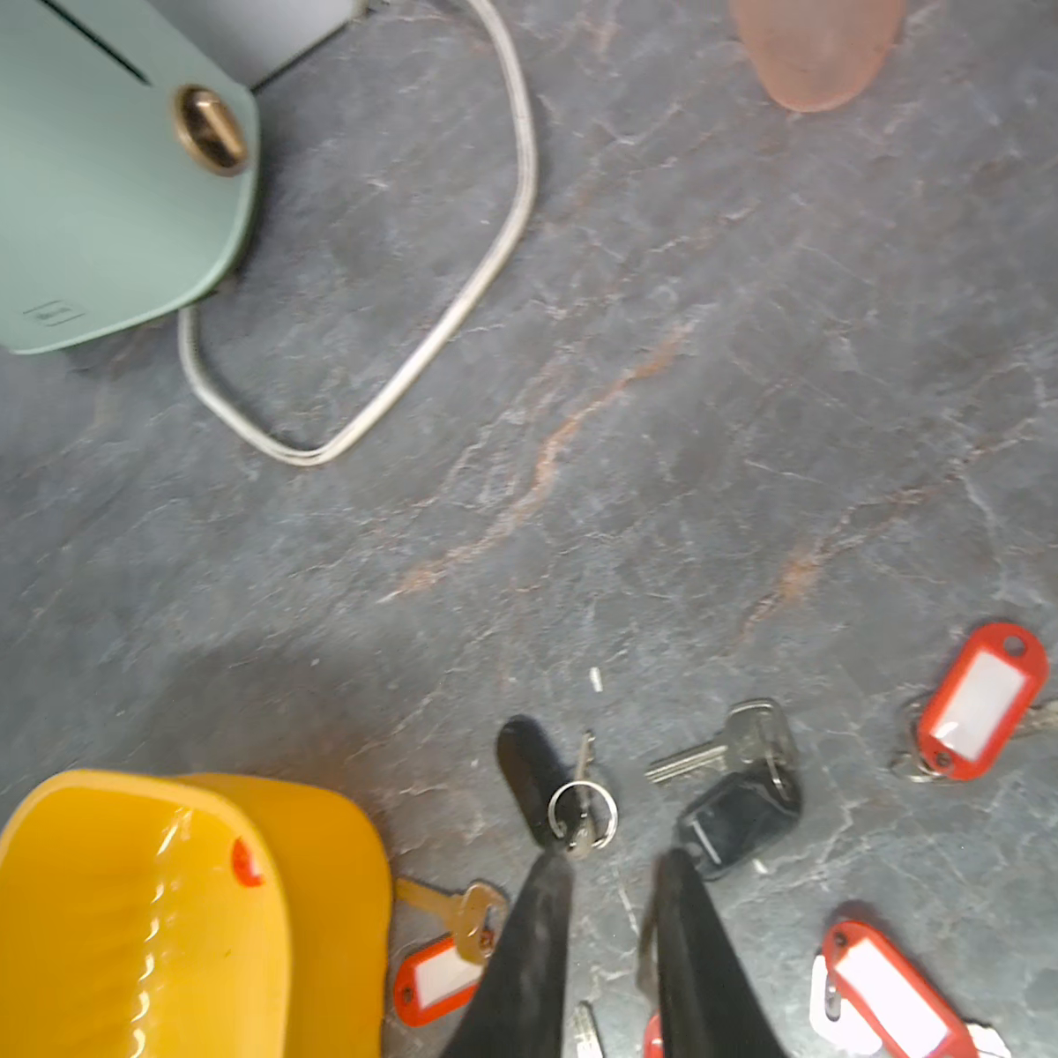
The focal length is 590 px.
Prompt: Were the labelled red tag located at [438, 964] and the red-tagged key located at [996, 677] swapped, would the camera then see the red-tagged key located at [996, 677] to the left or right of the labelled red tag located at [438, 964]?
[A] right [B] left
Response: B

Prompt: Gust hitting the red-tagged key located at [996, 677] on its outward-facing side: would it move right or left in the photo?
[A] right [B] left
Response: B

